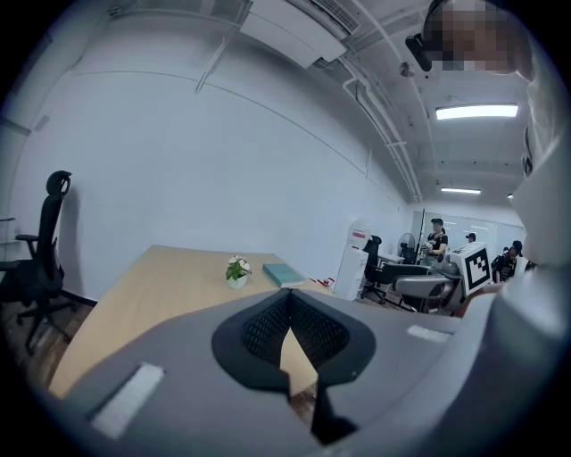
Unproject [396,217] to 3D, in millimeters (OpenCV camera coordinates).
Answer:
(3279, -284, 3390)

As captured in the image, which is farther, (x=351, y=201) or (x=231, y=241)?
(x=351, y=201)

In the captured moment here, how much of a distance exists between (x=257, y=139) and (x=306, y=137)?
577 mm

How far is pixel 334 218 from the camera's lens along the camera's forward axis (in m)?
1.734

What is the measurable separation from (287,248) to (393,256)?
2642mm

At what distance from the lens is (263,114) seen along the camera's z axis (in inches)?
40.16

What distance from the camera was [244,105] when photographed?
912 millimetres

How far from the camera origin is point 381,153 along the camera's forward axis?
2.378 metres

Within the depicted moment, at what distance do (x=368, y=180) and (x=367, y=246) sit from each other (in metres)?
1.231

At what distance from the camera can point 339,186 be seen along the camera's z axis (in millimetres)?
1702

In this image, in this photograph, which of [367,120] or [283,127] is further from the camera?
[367,120]

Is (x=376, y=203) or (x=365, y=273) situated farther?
(x=376, y=203)

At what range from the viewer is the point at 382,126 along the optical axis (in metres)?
1.475

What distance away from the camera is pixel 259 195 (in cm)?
114.0

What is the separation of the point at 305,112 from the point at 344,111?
0.901 meters

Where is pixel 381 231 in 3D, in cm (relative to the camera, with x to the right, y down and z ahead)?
(220.2, 11.3, 277.9)

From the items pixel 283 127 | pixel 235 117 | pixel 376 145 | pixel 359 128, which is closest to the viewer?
pixel 235 117

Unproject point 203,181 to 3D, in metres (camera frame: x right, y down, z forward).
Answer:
(-0.621, -0.338, 0.886)

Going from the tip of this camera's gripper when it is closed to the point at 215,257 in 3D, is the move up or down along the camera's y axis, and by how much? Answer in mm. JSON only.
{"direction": "down", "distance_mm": 160}

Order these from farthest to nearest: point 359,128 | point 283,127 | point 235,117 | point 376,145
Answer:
point 376,145, point 359,128, point 283,127, point 235,117

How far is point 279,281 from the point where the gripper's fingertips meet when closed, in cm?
60.5

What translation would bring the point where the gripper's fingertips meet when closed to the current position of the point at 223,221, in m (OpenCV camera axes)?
(-0.514, -0.093, 0.904)

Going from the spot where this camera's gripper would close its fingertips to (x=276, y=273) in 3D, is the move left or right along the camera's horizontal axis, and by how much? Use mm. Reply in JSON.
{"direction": "left", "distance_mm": 71}

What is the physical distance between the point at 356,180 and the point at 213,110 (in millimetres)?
2021

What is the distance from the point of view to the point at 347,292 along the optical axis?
1864 mm

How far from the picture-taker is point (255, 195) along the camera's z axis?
1.125m

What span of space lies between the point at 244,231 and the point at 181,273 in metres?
0.631
